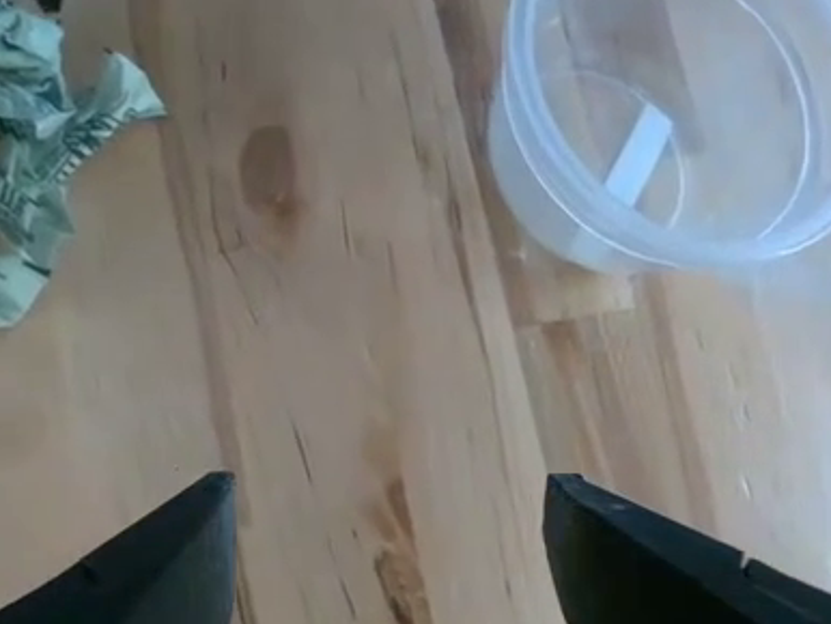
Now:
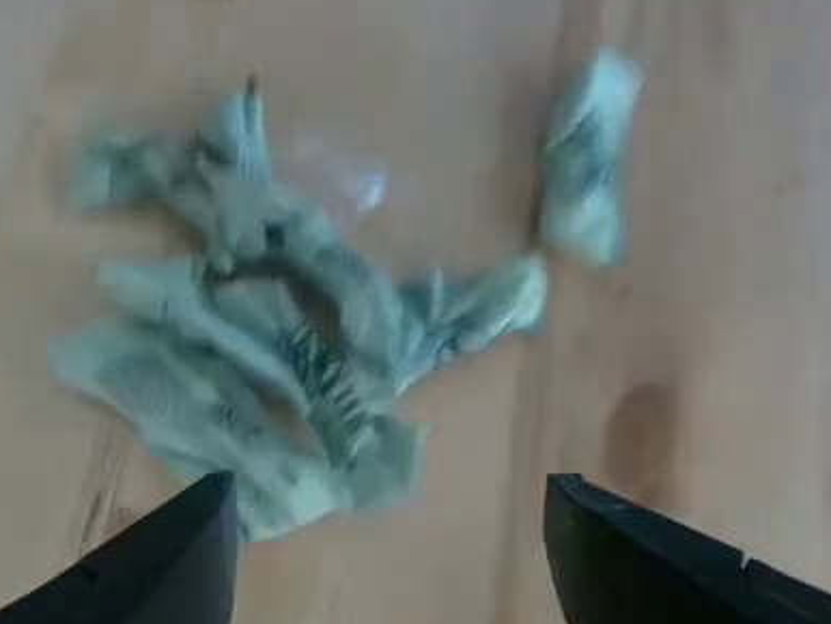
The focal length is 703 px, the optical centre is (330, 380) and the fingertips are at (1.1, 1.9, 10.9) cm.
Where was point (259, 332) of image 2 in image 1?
out of view
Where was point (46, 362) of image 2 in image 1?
out of view
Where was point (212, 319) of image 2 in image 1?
out of view
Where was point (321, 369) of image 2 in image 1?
out of view
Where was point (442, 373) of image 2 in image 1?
[93, 163]
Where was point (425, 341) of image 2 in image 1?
[65, 139]
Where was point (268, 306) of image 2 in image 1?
out of view
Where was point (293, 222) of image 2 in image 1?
out of view
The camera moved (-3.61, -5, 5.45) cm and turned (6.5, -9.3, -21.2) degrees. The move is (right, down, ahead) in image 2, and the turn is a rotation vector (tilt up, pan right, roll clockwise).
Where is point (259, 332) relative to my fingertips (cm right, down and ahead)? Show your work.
Same point in image 1: out of view, so can't triangulate
Estimated depth ≈ 14.6 cm
Right of the camera = (x - centre x) · depth / focal length = (259 - 330) · 14.6 / 703 = -1.5 cm
Down from the camera = (y - centre y) · depth / focal length = (332 - 380) · 14.6 / 703 = -1.0 cm
Offset = (right, down, depth) - fingertips = (-1.5, -1.0, 14.6) - (1.1, 1.9, 10.9) = (-2.6, -2.9, 3.7) cm
Between the fingers? no
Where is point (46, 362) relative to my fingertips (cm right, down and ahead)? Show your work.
Same point in image 1: out of view, so can't triangulate
Estimated depth ≈ 14.7 cm
Right of the camera = (x - centre x) · depth / focal length = (46 - 330) · 14.7 / 703 = -5.9 cm
Down from the camera = (y - centre y) · depth / focal length = (362 - 380) · 14.7 / 703 = -0.4 cm
Offset = (right, down, depth) - fingertips = (-5.9, -0.4, 14.7) - (1.1, 1.9, 10.9) = (-7.0, -2.3, 3.8) cm
Between the fingers? no
